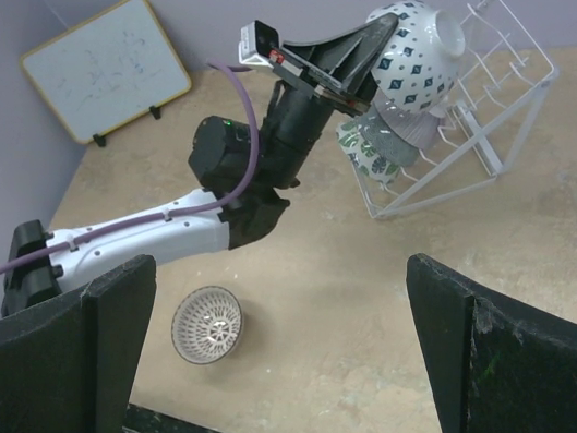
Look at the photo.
how far is it the spot at column 111, row 391 to the spot at column 207, row 21
Options: 0.883 m | 0.476 m | 0.257 m
0.883 m
how far is it the spot at column 281, row 73 to the spot at column 60, row 97
Options: 3.134 m | 6.654 m | 1.476 m | 0.695 m
0.695 m
how far is it the spot at column 285, row 62 to the spot at column 171, row 11
Options: 0.133 m | 0.556 m | 0.272 m | 0.065 m
0.556 m
depth of the spot at column 547, row 324
Options: 0.026 m | 0.083 m | 0.046 m
0.083 m
Tell me how much more distant the spot at column 60, row 97 is than the spot at column 285, row 62.
Options: 0.480 m | 0.813 m
0.480 m
